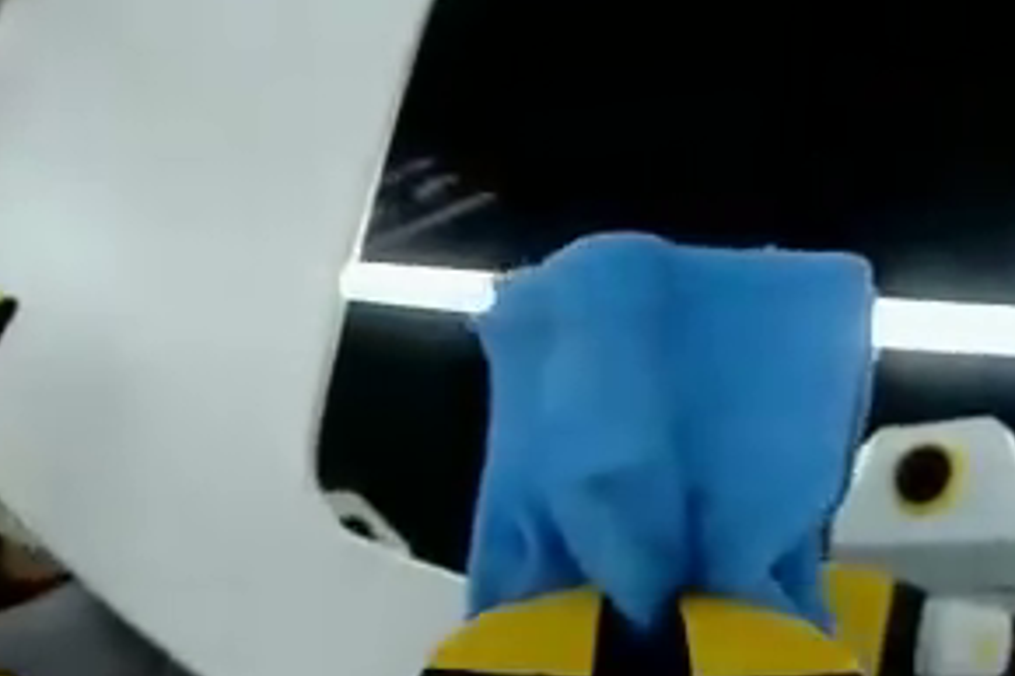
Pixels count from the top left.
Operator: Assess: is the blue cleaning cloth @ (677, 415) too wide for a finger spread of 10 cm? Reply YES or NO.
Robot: NO
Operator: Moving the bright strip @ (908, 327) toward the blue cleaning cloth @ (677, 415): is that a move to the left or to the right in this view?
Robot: left
